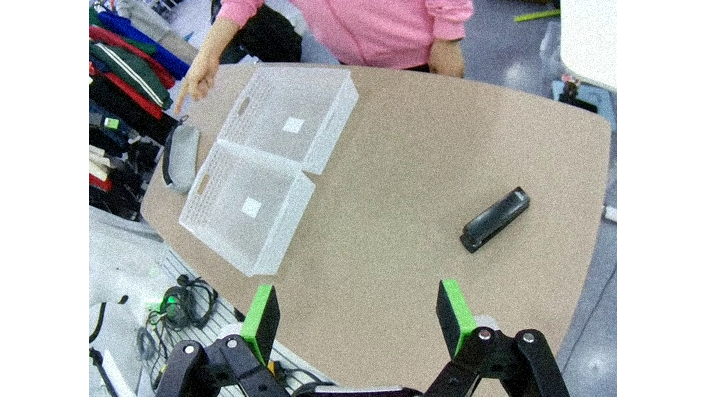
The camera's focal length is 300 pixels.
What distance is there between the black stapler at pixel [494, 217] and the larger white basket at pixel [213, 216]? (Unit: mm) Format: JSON {"estimate_mm": 614}
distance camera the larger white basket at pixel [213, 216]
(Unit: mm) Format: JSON {"estimate_mm": 678}
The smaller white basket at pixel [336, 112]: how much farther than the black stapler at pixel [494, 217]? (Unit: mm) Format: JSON {"estimate_mm": 166}
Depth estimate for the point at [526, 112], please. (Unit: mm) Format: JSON {"estimate_mm": 451}
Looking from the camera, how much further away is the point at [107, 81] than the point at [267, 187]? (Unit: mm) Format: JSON {"estimate_mm": 625}
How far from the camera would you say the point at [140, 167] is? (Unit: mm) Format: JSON {"estimate_mm": 2725}
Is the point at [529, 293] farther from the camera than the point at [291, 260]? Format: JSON {"estimate": false}
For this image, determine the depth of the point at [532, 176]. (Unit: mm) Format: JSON {"estimate_mm": 419}
